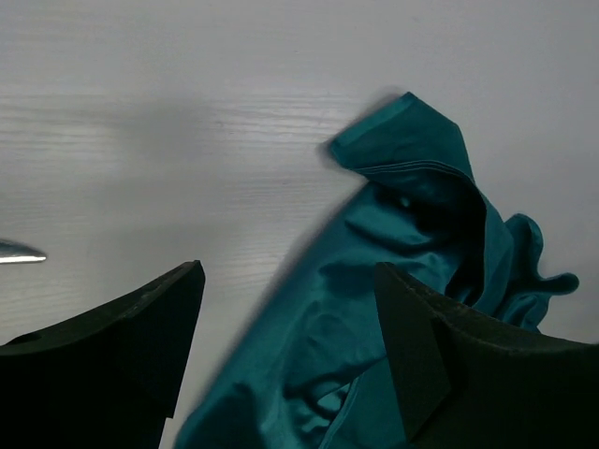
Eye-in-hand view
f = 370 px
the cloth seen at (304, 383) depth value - 0.29 m
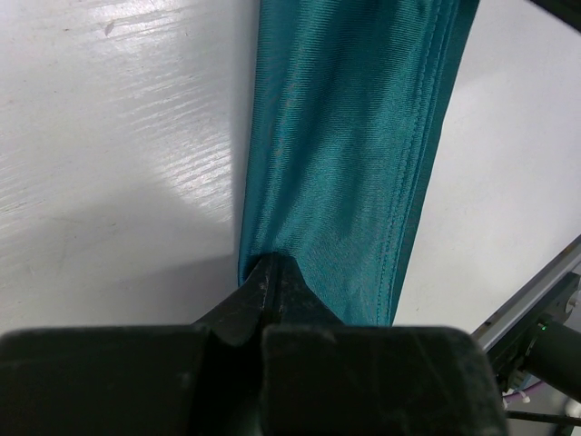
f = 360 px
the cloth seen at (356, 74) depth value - 0.15 m
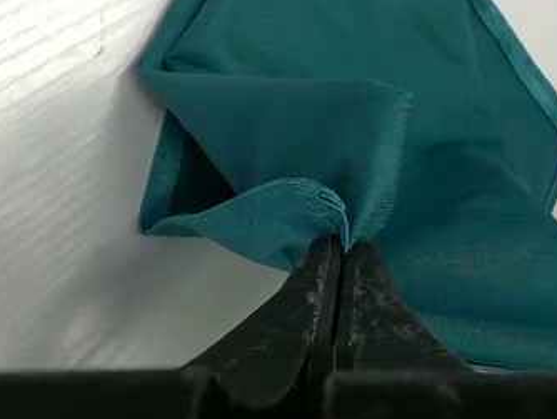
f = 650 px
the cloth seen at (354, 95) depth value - 0.16 m
